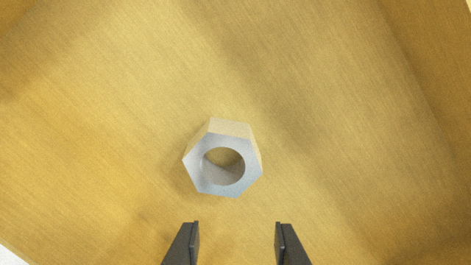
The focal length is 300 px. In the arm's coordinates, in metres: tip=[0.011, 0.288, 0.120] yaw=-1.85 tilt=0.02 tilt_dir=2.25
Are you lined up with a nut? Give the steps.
Nut: pixel (218, 174)
Where the gripper would land: (238, 184)
Offset right in the image ≈ -0.011 m
Offset up in the image ≈ 0.013 m
Image right, in the arm's axes = (cos(yaw), sin(yaw)) = (cos(-1.85), sin(-1.85)) = (-0.276, -0.961)
Image up, in the arm's axes = (-sin(yaw), cos(yaw)) = (0.961, -0.276)
Move = offset right × image right + offset up × image up = -0.011 × (-0.276, -0.961) + 0.013 × (0.961, -0.276) = (0.016, 0.007) m
Target = tip + move = (0.011, 0.288) + (0.016, 0.007) = (0.027, 0.295) m
Distance to move = √(0.016² + 0.007²) = 0.017 m
Lined up (within 0.02 m)? 0.017 < 0.02, so yes
